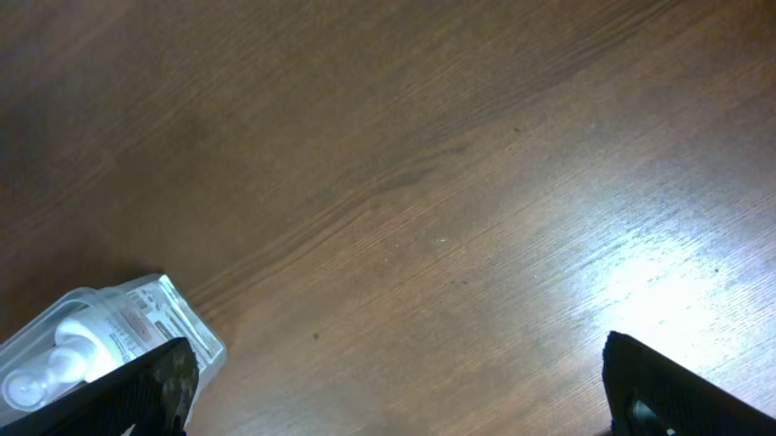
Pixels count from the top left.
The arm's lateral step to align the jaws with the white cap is 23.6cm to the left.
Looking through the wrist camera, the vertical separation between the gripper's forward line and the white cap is 14.4cm down.
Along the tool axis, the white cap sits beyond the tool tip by 13.0cm.
